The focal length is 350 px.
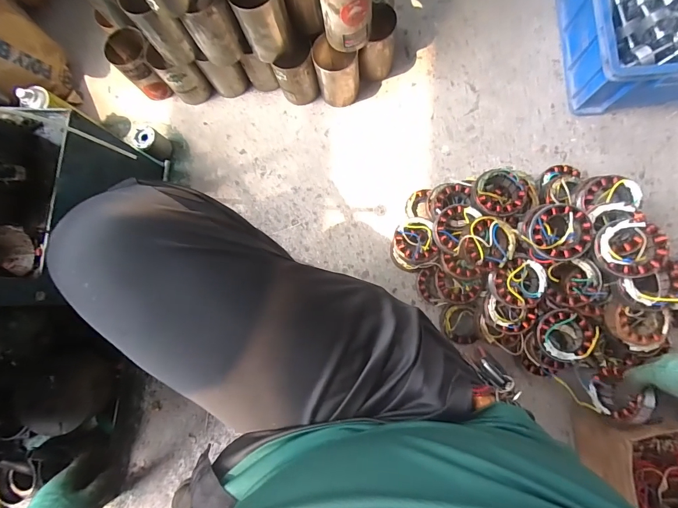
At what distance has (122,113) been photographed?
0.851 m

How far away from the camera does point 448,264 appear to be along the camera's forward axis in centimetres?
63.2

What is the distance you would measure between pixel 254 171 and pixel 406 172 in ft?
1.150

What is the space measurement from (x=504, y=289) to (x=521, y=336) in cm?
12.7

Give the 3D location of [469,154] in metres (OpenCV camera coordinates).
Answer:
(0.290, -0.221, 0.766)

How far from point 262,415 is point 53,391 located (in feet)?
1.925

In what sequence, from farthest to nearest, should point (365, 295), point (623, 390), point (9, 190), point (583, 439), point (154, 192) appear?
point (583, 439) → point (623, 390) → point (9, 190) → point (365, 295) → point (154, 192)

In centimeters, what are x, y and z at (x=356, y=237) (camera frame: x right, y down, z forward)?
(3.8, -3.7, 76.9)

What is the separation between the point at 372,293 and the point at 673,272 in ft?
1.598

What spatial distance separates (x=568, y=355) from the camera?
0.586 m

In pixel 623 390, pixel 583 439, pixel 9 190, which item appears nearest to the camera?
pixel 9 190

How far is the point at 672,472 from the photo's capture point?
627 mm

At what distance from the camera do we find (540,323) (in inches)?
24.16

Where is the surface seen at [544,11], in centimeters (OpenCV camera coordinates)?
(47.2, -55.4, 79.2)

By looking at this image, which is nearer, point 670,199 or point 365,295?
point 365,295

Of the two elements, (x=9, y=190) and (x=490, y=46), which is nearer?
(x=9, y=190)

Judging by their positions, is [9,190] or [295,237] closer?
[9,190]

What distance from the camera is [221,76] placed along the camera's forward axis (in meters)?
0.763

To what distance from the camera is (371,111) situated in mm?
797

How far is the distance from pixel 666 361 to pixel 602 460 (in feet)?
0.717

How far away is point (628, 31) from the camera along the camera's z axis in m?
0.676

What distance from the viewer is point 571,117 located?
75.4 cm

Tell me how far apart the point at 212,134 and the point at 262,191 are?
19.1 centimetres
